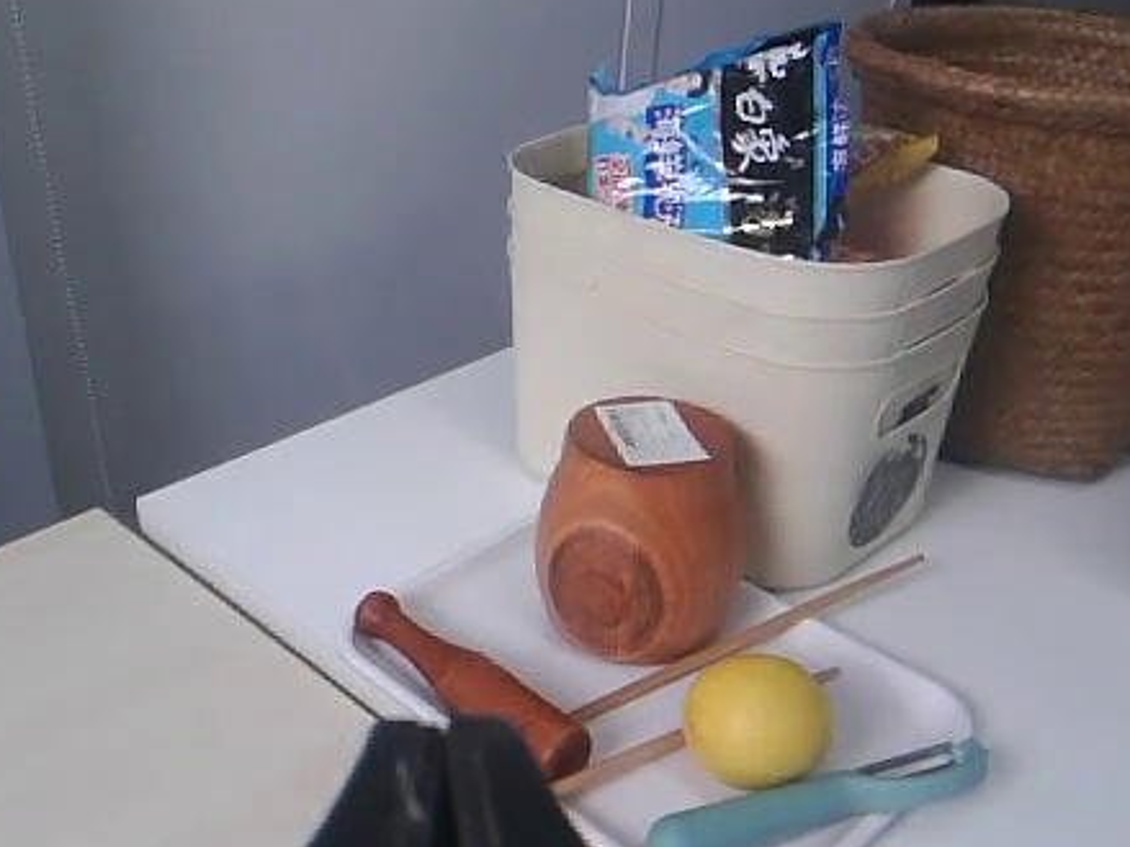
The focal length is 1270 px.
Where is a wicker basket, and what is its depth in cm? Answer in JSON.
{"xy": [1077, 227], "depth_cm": 66.8}
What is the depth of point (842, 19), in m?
1.727
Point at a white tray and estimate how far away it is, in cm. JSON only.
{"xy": [866, 678], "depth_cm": 60.9}
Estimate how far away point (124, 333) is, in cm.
109.7
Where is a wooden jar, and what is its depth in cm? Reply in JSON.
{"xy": [642, 531], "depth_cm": 57.5}
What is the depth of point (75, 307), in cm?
104.1
